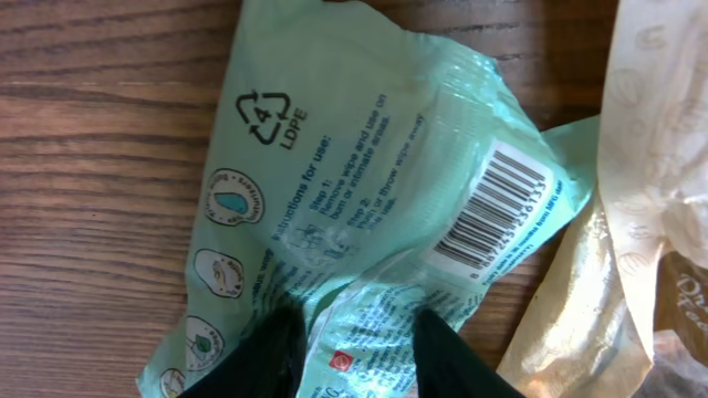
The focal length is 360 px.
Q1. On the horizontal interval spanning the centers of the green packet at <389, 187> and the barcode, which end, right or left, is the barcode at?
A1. Right.

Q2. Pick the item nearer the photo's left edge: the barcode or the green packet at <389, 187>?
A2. The green packet.

